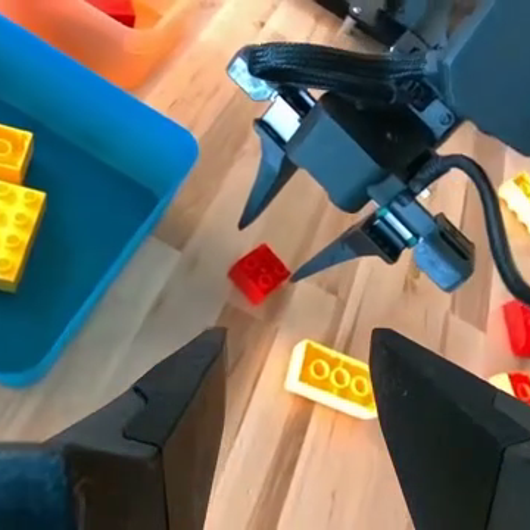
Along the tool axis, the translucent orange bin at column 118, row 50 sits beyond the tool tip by 11.3 inches.
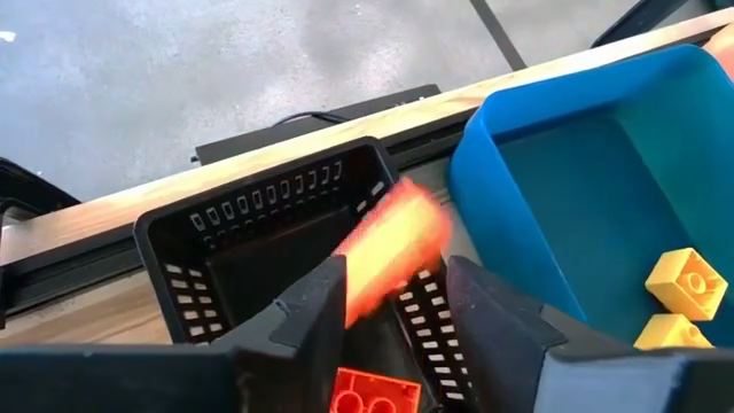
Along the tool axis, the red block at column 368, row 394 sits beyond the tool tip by 1.5 inches.
